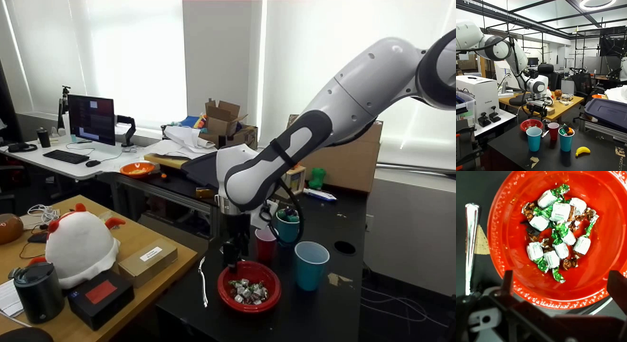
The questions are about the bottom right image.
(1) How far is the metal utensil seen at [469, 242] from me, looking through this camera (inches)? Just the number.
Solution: 8.3
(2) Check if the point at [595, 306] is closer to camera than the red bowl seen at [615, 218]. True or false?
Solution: False
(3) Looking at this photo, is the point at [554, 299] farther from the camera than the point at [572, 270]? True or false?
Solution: False
